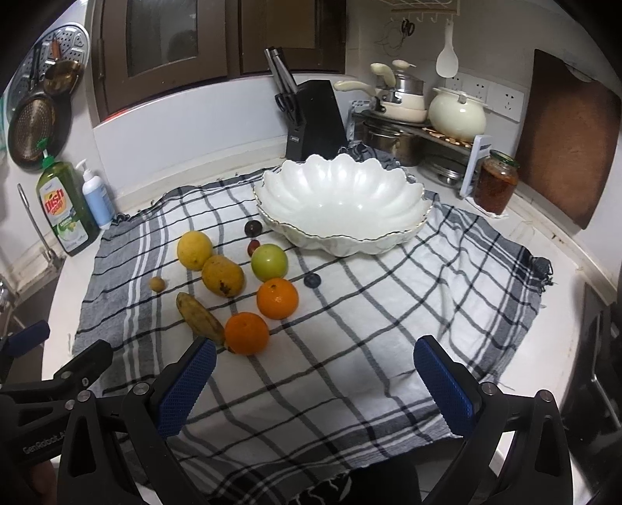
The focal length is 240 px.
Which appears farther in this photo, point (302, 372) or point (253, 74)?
point (253, 74)

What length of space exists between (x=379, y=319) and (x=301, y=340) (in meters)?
0.094

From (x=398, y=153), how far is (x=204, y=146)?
52.7 cm

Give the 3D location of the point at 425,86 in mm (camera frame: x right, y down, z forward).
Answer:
(354, -573, 539)

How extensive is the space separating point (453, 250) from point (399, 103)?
1.422 ft

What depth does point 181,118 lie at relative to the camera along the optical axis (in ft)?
1.433

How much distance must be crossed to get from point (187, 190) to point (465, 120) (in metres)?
0.690

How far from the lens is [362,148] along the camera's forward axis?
0.594m

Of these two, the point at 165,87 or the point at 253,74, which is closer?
the point at 165,87

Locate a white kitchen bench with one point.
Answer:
(544, 248)

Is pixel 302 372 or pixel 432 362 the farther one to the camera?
pixel 302 372

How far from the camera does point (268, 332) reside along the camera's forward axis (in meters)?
0.234

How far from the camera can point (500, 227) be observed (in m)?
0.422

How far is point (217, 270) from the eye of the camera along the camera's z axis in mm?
277

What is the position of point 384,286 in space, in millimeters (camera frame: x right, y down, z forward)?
(91, 25, 305)

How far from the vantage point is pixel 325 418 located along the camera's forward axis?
0.193m

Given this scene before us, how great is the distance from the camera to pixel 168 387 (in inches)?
2.58

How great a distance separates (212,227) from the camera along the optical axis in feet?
1.320
